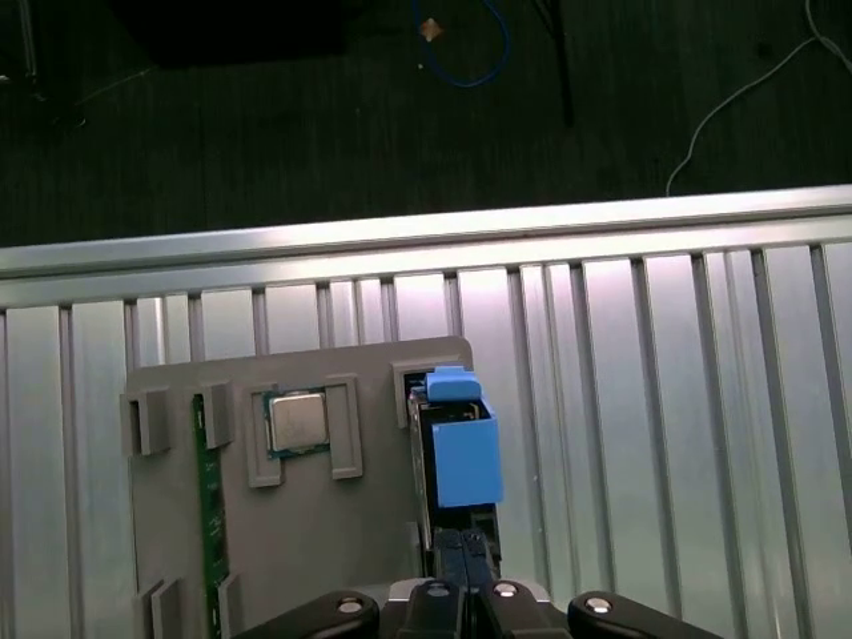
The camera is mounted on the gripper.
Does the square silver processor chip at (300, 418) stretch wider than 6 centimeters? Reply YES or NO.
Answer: NO.
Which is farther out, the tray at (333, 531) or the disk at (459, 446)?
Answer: tray
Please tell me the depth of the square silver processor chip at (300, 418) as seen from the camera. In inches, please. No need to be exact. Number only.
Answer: 12
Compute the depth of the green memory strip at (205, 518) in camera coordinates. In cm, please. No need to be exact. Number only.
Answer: 28
